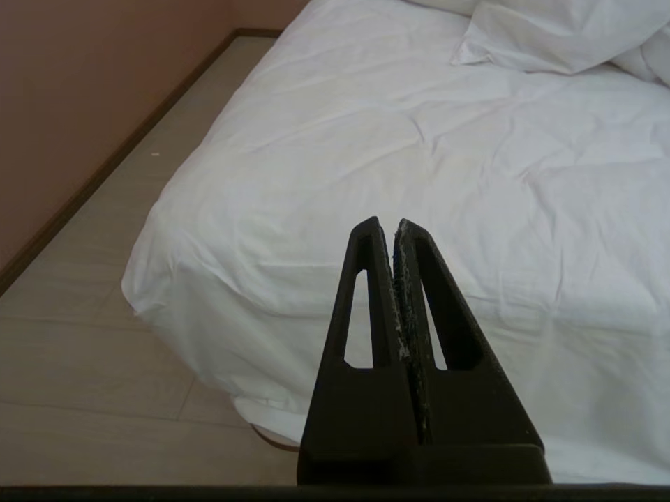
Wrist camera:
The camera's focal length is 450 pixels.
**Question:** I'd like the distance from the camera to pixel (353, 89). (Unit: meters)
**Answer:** It's 0.603 meters away.

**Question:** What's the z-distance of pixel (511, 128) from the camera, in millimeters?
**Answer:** I'd say 518 millimeters.

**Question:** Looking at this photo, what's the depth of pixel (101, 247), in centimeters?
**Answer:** 124.8 centimeters or so.

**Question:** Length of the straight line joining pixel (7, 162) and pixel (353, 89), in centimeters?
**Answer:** Somewhere around 97.1 centimeters.

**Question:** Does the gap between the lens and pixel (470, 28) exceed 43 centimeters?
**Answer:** yep

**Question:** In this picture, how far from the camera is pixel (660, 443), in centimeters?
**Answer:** Depth: 43.2 centimeters.

